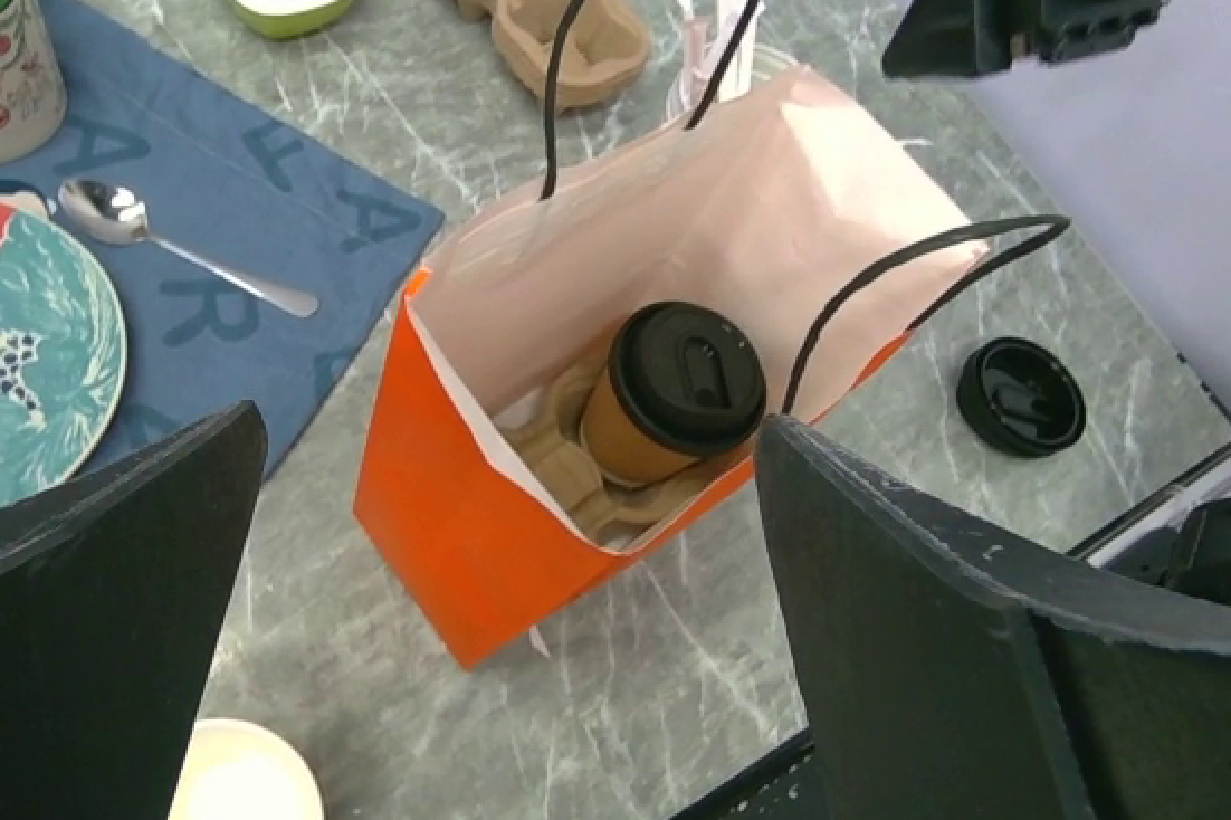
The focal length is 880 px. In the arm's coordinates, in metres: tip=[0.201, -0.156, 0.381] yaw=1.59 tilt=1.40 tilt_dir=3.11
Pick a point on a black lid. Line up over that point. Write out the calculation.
Black lid: pixel (686, 374)
Spot straight below the gripper: (354, 688)
Offset right in the image: about 0.142 m
Offset up in the image: about 0.141 m
Image right, in the arm's axes = (cos(yaw), sin(yaw)) = (cos(1.59), sin(1.59)) = (-0.019, 1.000)
Image up, in the arm's axes = (-sin(yaw), cos(yaw)) = (-1.000, -0.019)
Move = offset right * image right + offset up * image up = 0.142 * (-0.019, 1.000) + 0.141 * (-1.000, -0.019) = (-0.144, 0.139) m
Target = tip + move = (0.201, -0.156) + (-0.144, 0.139) = (0.057, -0.017) m
Distance to move = sqrt((-0.144)^2 + 0.139^2) = 0.200 m
Lined up before moving (within 0.02 m)? 0.200 >= 0.02, so no
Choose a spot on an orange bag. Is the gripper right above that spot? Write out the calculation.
Orange bag: pixel (776, 213)
Spot straight below the gripper: (354, 688)
Offset right in the image: about 0.164 m
Offset up in the image: about 0.198 m
Image right, in the arm's axes = (cos(yaw), sin(yaw)) = (cos(1.59), sin(1.59)) = (-0.019, 1.000)
Image up, in the arm's axes = (-sin(yaw), cos(yaw)) = (-1.000, -0.019)
Move = offset right * image right + offset up * image up = 0.164 * (-0.019, 1.000) + 0.198 * (-1.000, -0.019) = (-0.201, 0.160) m
Target = tip + move = (0.201, -0.156) + (-0.201, 0.160) = (0.000, 0.004) m
Distance to move = sqrt((-0.201)^2 + 0.160^2) = 0.257 m
Lined up (within 0.02 m)? 0.257 >= 0.02, so no
